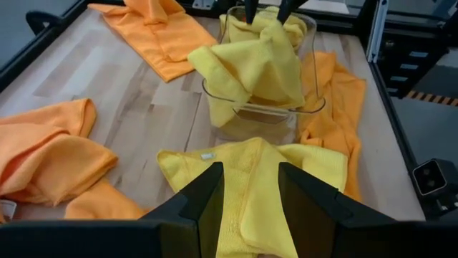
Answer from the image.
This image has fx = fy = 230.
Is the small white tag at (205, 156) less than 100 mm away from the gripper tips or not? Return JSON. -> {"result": false}
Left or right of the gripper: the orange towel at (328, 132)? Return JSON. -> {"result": "right"}
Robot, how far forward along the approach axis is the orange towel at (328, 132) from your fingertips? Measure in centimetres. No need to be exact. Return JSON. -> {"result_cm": 26}
